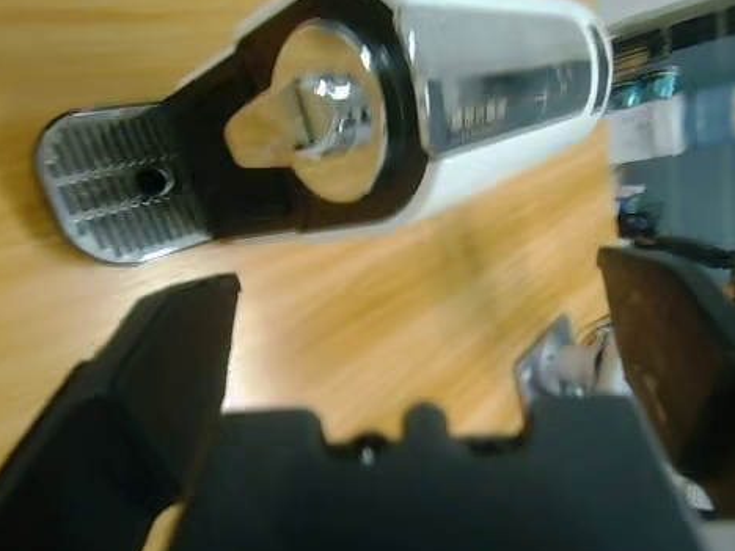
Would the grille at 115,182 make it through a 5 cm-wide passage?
Nope.
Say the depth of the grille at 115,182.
25.6 cm.
